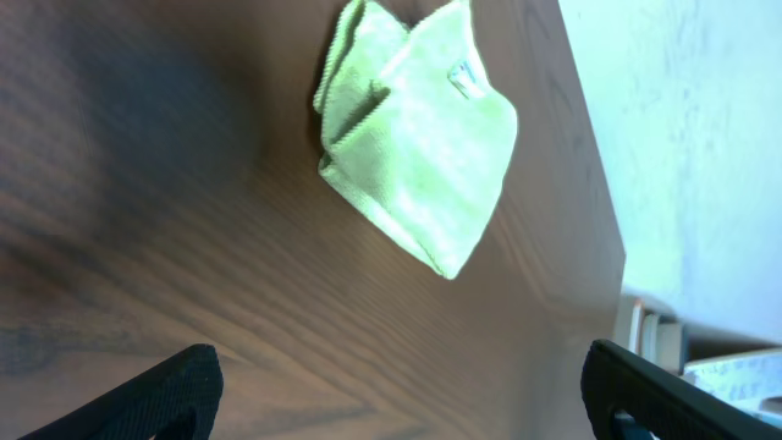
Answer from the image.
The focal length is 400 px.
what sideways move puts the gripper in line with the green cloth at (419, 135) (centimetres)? Right: 1.5 centimetres.
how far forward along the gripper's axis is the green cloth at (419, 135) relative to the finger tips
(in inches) 5.9 inches.
